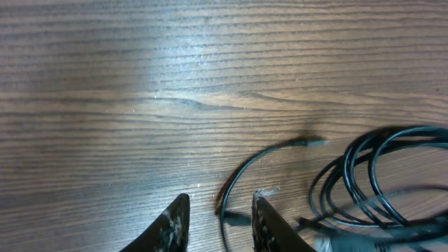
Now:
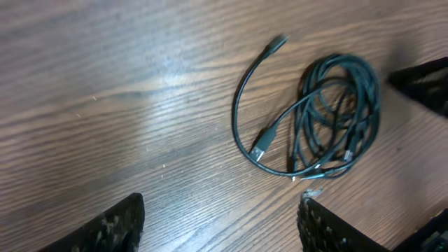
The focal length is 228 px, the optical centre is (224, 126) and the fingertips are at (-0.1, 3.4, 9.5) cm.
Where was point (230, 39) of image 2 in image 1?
[303, 75]
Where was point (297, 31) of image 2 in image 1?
[363, 85]
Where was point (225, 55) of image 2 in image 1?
[292, 90]
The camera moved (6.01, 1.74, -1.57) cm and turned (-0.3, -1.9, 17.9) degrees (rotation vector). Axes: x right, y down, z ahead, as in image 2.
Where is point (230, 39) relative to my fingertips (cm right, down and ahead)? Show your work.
Match in image 1: (303, 75)
Lens distortion: small
With the camera's turn undone = (303, 75) rotated by (0.3, 1.9, -17.9) degrees = (292, 50)
Disparity in x = 292 - 230 = 62 px
Pixels from centre = 292 - 224 = 68 px
Depth = (focal length * move right - pixels from centre * move ahead) / disparity = (228 * 6.01 - 68 * (-1.57)) / 62 = (1370.28 - (-106.76)) / 62 = 1477.04 / 62 = 23.8 cm
Right of the camera = (x - centre x) * depth / focal length = (230 - 224) * 23.8 / 228 = 0.6 cm
Down from the camera = (y - centre y) * depth / focal length = (39 - 126) * 23.8 / 228 = -9.1 cm
Offset = (right, down, depth) - fingertips = (0.6, -9.1, 23.8) - (-0.1, 3.4, 9.5) = (0.7, -12.5, 14.3) cm
If I closed now, would that point be between the fingertips? no
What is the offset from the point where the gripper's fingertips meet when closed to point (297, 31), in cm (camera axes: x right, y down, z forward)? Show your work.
Match in image 1: (363, 85)
Lens distortion: small
With the camera's turn undone = (363, 85) rotated by (0.3, 1.9, -17.9) degrees = (354, 40)
Disparity in x = 354 - 297 = 57 px
Pixels from centre = 354 - 224 = 130 px
Depth = (focal length * move right - pixels from centre * move ahead) / disparity = (228 * 6.01 - 130 * (-1.57)) / 57 = (1370.28 - (-204.1)) / 57 = 1574.38 / 57 = 27.6 cm
Right of the camera = (x - centre x) * depth / focal length = (297 - 224) * 27.6 / 228 = 8.8 cm
Down from the camera = (y - centre y) * depth / focal length = (31 - 126) * 27.6 / 228 = -11.5 cm
Offset = (right, down, depth) - fingertips = (8.8, -11.5, 27.6) - (-0.1, 3.4, 9.5) = (8.9, -14.9, 18.1) cm
If I closed now, would that point be between the fingertips? no
